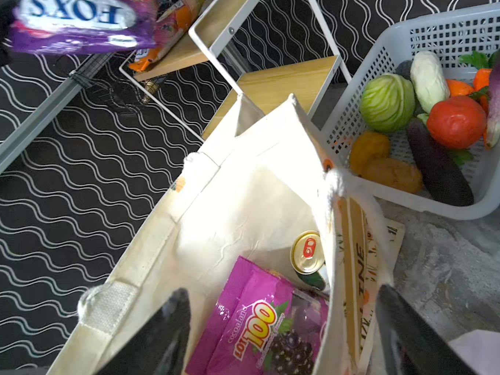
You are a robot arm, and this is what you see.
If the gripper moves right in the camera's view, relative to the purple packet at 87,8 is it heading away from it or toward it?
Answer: away from it
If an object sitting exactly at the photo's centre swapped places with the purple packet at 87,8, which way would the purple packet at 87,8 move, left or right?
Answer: right
